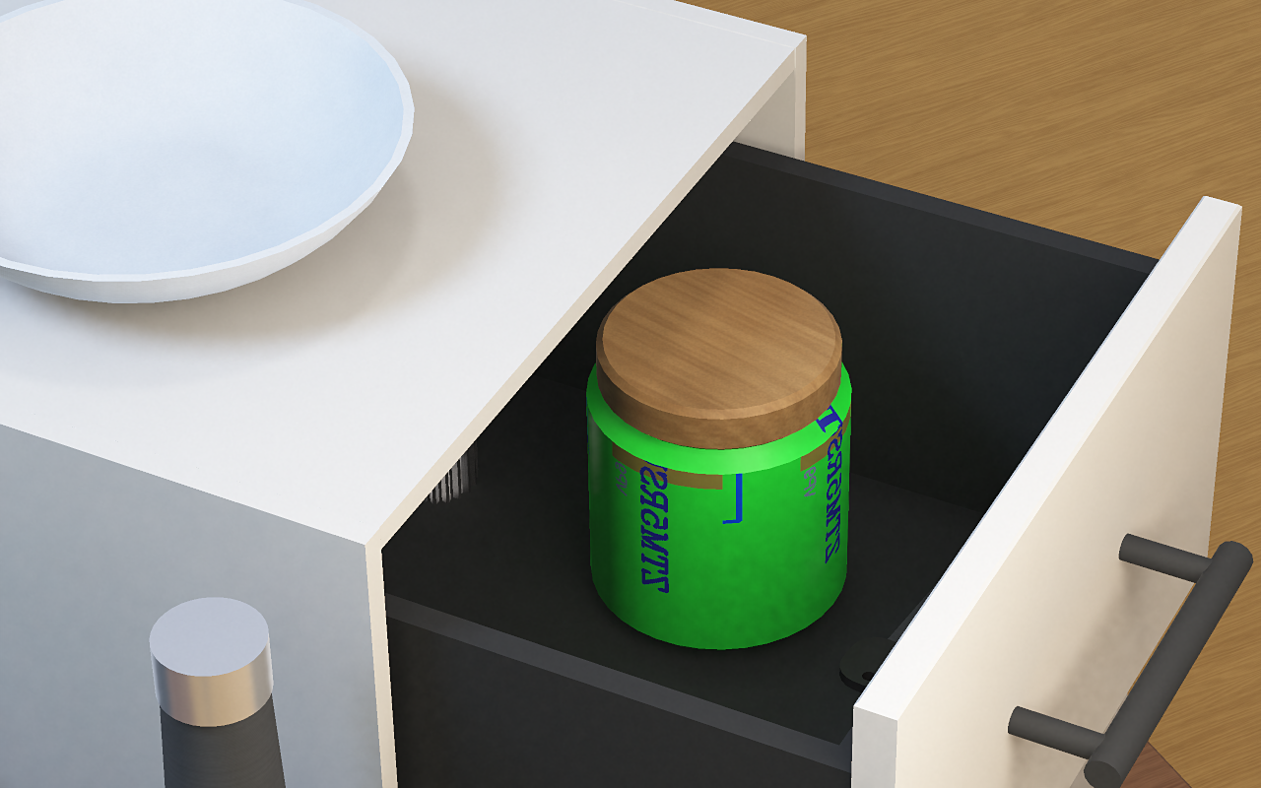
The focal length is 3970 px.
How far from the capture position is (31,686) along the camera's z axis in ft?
3.680

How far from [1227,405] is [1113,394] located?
148.6 cm

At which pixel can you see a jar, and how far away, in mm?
(718, 459), 1154 mm

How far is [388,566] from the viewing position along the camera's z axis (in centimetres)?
123.7

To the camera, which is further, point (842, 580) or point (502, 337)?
point (842, 580)

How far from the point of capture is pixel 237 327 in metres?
1.095

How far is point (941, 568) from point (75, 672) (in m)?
0.282

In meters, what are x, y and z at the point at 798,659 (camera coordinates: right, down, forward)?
(0.051, 0.080, 1.201)

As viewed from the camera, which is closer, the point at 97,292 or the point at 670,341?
the point at 97,292

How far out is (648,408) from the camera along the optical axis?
1151 millimetres

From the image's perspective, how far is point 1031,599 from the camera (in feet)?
3.488

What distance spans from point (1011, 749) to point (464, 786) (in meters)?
0.150

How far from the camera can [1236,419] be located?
2.535 metres

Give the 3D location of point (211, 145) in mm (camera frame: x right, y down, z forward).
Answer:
(-122, -73, 1157)

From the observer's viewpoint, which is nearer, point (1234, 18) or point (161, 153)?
point (161, 153)

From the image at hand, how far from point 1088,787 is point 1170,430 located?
16.8 cm

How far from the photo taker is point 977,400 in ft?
4.029

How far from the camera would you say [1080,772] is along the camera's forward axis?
1255mm
